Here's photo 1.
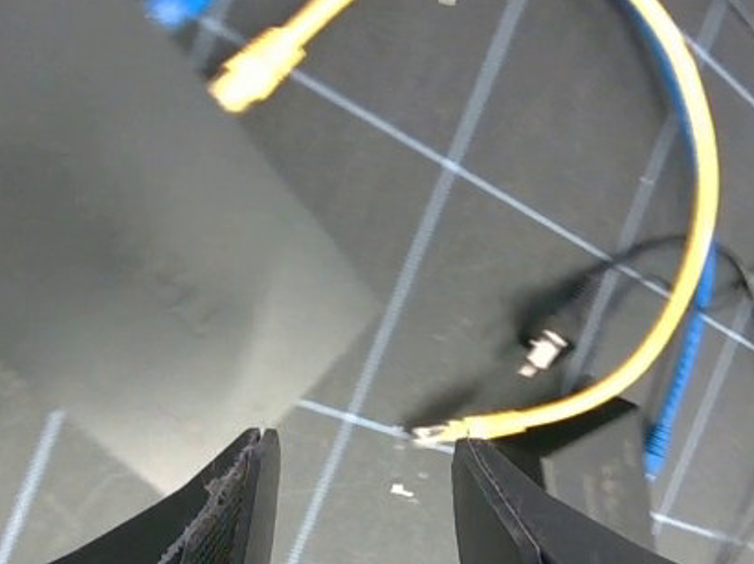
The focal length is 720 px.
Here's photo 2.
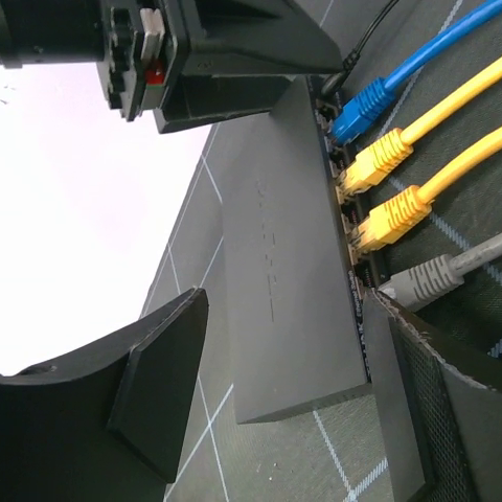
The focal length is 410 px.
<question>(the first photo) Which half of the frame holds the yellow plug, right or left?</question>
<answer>left</answer>
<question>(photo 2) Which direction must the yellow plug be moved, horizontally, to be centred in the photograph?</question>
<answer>left</answer>
